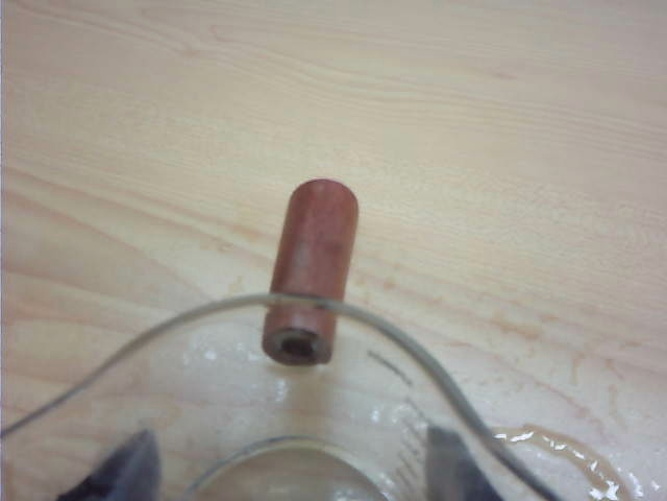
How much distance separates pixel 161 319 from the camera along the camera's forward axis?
0.14 metres

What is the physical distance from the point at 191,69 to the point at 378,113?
0.10m

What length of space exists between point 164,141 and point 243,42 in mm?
99

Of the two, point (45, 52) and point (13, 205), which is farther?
point (45, 52)

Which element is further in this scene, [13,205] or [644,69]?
[644,69]

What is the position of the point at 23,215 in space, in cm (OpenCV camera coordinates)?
(-11.0, -1.2, 16.5)

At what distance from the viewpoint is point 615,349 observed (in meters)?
0.14

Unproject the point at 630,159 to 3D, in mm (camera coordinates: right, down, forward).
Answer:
(127, -39, 208)

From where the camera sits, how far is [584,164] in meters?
0.20

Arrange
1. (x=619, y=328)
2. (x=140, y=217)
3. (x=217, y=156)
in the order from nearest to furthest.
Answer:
(x=619, y=328) → (x=140, y=217) → (x=217, y=156)

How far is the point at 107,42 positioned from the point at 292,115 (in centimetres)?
12.2

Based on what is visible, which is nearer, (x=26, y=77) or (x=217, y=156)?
(x=217, y=156)

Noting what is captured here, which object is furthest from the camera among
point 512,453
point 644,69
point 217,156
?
point 644,69

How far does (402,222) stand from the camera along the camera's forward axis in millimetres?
173

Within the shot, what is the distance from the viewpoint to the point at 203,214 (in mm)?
170

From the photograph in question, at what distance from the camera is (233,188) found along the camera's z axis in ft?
0.59

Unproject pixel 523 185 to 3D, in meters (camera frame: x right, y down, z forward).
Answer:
(0.074, -0.026, 0.192)

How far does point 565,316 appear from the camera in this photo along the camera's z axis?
148 mm

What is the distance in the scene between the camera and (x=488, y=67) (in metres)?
0.26

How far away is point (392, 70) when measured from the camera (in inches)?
9.93

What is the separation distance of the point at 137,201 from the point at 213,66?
105 millimetres

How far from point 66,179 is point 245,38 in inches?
5.42
